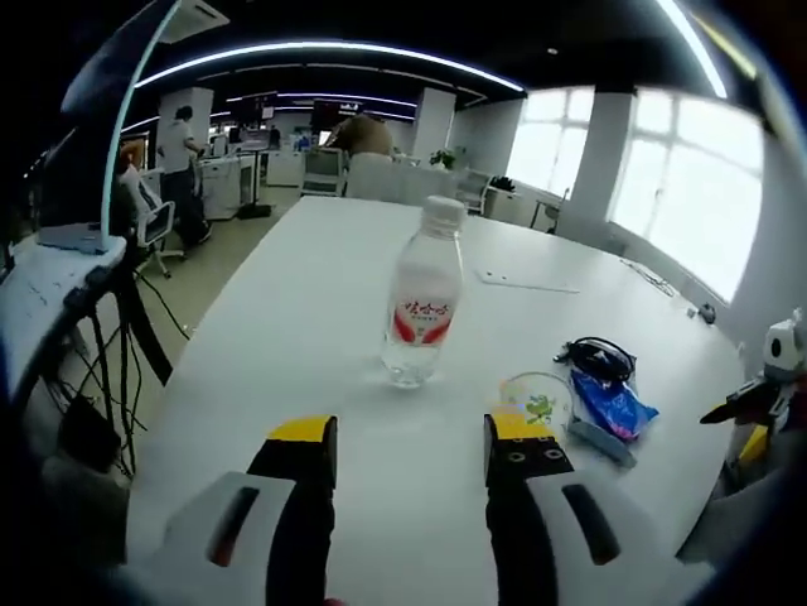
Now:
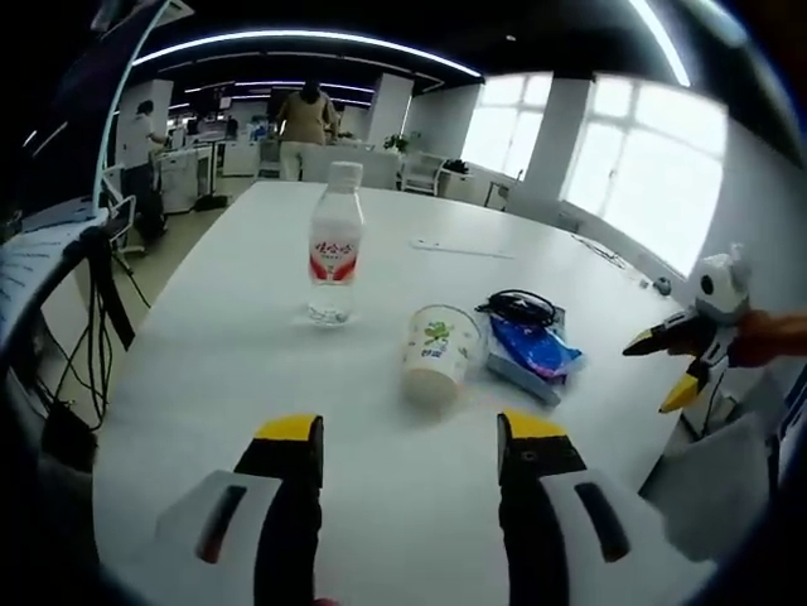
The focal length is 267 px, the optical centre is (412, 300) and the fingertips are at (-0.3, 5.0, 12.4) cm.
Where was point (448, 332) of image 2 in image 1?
[551, 408]
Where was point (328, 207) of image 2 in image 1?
[418, 252]
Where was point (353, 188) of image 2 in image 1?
[453, 234]
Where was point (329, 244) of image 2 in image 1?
[423, 304]
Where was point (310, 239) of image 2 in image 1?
[394, 289]
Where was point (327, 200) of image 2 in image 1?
[417, 243]
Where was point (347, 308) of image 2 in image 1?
[429, 368]
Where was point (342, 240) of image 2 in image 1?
[437, 299]
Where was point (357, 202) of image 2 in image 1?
[458, 251]
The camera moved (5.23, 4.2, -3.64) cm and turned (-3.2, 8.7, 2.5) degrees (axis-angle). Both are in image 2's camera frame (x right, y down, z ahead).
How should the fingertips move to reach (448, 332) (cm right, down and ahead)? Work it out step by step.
In image 1: (551, 408)
Lens distortion: too large to triangulate
Depth by eye ≈ 23.6 cm
Right of the camera = (x - centre x) · depth / focal length = (448 - 412) · 23.6 / 267 = 3.2 cm
Down from the camera = (y - centre y) · depth / focal length = (332 - 300) · 23.6 / 267 = 2.8 cm
From the fingertips = (right, down, depth) - fingertips = (3.2, 2.8, 23.6) - (-0.3, 5.0, 12.4) = (3.5, -2.2, 11.2) cm
Between the fingers? no
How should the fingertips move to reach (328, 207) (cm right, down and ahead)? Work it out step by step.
In image 1: (418, 252)
Lens distortion: too large to triangulate
Depth by eye ≈ 22.0 cm
Right of the camera ≈ -7.5 cm
Down from the camera ≈ -8.3 cm
From the fingertips = (right, down, depth) - fingertips = (-7.5, -8.3, 22.0) - (-0.3, 5.0, 12.4) = (-7.2, -13.3, 9.6) cm
Between the fingers? no
